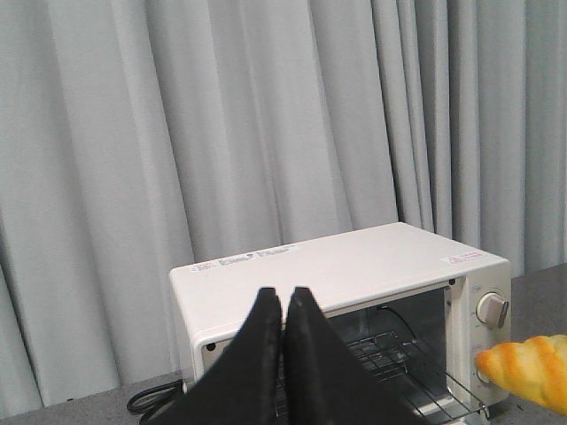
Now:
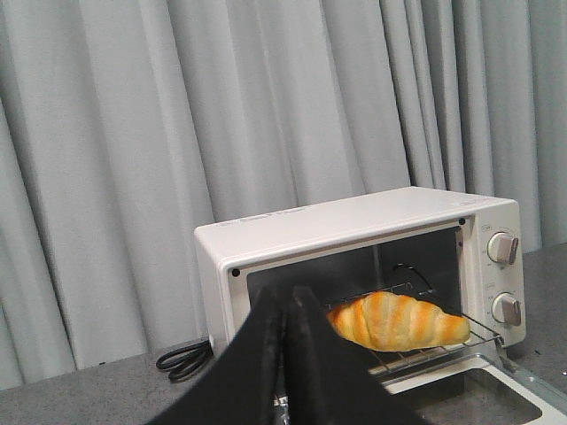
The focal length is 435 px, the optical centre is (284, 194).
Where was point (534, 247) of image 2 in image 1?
[517, 272]
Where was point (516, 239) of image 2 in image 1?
[506, 302]
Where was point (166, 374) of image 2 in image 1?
[138, 417]
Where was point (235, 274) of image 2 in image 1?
[210, 348]
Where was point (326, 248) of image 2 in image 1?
hidden
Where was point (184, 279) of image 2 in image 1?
[159, 309]
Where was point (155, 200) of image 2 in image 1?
[129, 228]
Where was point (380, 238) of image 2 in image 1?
[368, 302]
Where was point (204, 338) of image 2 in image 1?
[178, 375]
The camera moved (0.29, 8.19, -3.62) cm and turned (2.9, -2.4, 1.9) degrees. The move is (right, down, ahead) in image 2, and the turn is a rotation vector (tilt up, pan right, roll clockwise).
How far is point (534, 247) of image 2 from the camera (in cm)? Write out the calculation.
Match in image 1: (517, 272)
Lens distortion: small
Without the rotation = (517, 272) rotated by (-2.9, 2.4, -1.9) degrees = (546, 289)
Parallax in y = 289 - 247 = 42 px
Pixels from centre = 289 - 194 = 95 px
Depth = (focal length * move down - pixels from centre * move ahead) / parallax = (435 * 8.19 - 95 * (-3.62)) / 42 = (3562.65 - (-343.9)) / 42 = 3906.55 / 42 = 93.0 cm
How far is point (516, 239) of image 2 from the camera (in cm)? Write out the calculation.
Match in image 1: (506, 302)
Lens distortion: small
Without the rotation = (506, 302) rotated by (-2.9, 2.4, -1.9) degrees = (537, 320)
Parallax in y = 320 - 239 = 81 px
Pixels from centre = 320 - 194 = 126 px
Depth = (focal length * move down - pixels from centre * move ahead) / parallax = (435 * 8.19 - 126 * (-3.62)) / 81 = (3562.65 - (-456.12)) / 81 = 4018.77 / 81 = 49.6 cm
